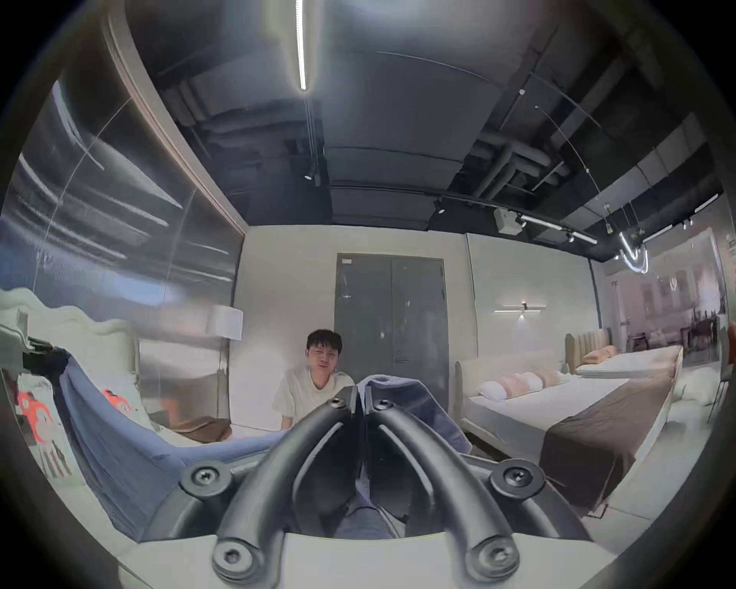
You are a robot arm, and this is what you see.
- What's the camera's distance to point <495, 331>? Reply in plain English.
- Around 2.67 m.
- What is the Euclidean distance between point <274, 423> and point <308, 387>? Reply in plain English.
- About 1.63 m, straight-line.
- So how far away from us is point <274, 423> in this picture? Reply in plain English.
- The camera is 2.14 m from point <274, 423>.
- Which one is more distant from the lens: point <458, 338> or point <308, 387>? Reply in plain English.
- Point <458, 338> is more distant.
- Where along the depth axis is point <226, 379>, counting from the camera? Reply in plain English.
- About 2.18 m from the camera.
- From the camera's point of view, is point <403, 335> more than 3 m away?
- No
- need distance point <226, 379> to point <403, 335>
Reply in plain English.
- Just about 2.26 m.
